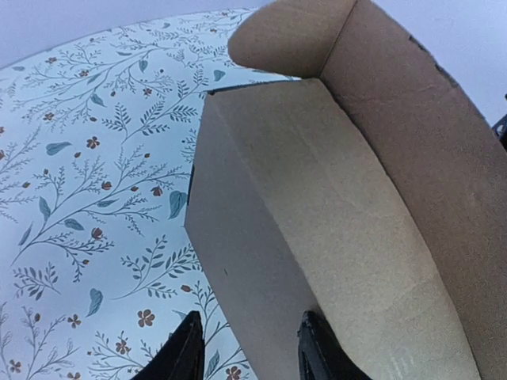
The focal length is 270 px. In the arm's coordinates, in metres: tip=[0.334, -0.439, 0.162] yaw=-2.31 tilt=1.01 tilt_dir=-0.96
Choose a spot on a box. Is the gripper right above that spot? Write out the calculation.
Box: pixel (333, 198)
Going straight down, the gripper lands at: (194, 327)
Offset right in the image ~ 0.026 m
Offset up in the image ~ 0.048 m
Image right, in the arm's axes = (cos(yaw), sin(yaw)) = (cos(-2.31), sin(-2.31)) = (-0.674, -0.739)
Image up, in the arm's axes = (-sin(yaw), cos(yaw)) = (0.739, -0.674)
Move = offset right * image right + offset up * image up = 0.026 * (-0.674, -0.739) + 0.048 * (0.739, -0.674) = (0.018, -0.052) m
Target = tip + move = (0.334, -0.439) + (0.018, -0.052) = (0.352, -0.491) m
Length of the move = sqrt(0.018**2 + (-0.052)**2) = 0.055 m
Lined up (within 0.02 m)? 0.055 >= 0.02, so no
